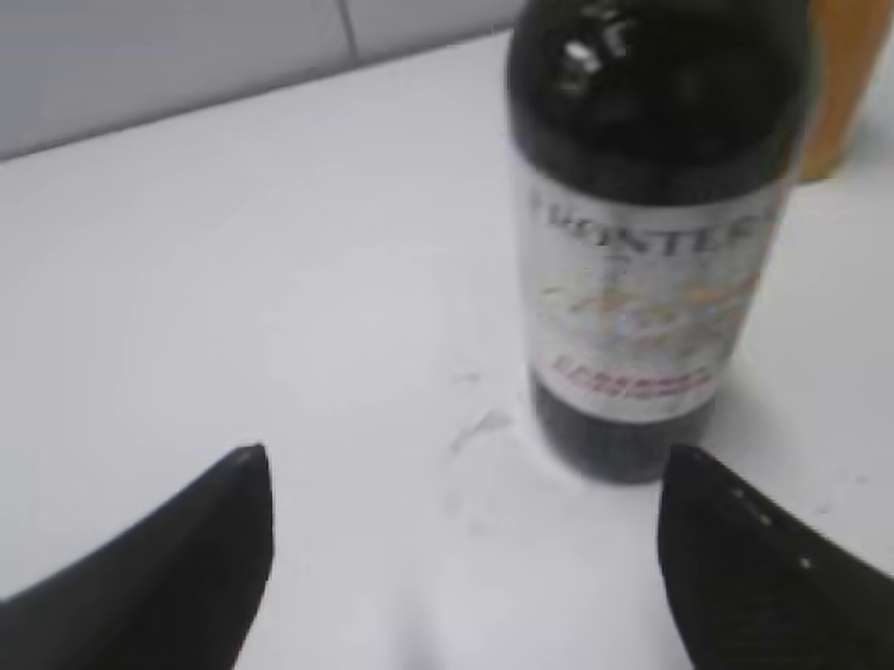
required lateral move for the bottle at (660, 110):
right
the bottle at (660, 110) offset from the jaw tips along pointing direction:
25 mm
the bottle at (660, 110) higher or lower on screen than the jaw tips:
higher
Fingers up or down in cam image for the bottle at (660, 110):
up
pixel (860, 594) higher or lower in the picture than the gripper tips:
lower
